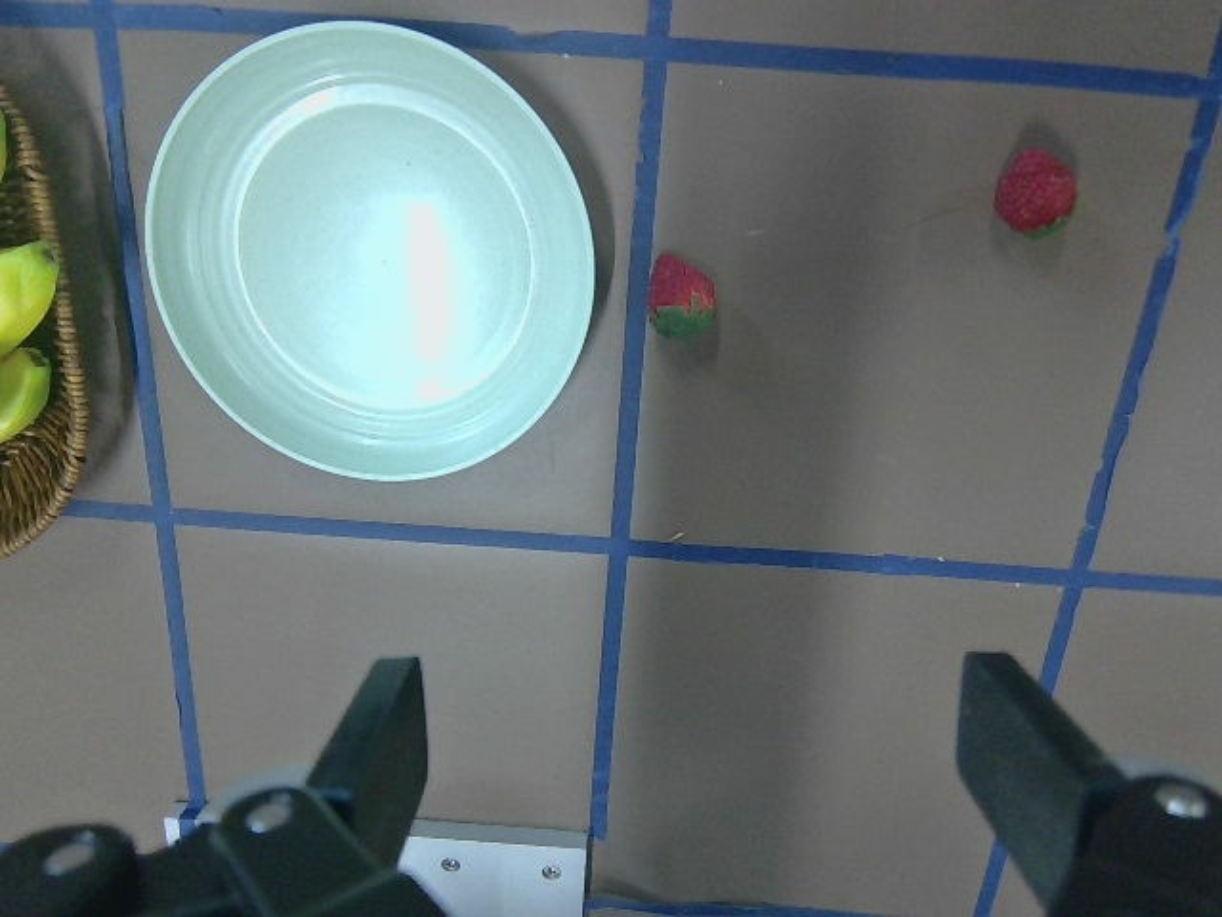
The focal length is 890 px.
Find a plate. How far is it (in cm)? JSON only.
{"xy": [371, 249], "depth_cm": 40.5}
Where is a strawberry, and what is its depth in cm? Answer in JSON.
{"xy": [1037, 190], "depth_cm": 36.6}
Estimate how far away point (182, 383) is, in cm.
43.6
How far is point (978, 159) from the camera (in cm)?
39.0
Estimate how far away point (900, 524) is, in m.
0.452
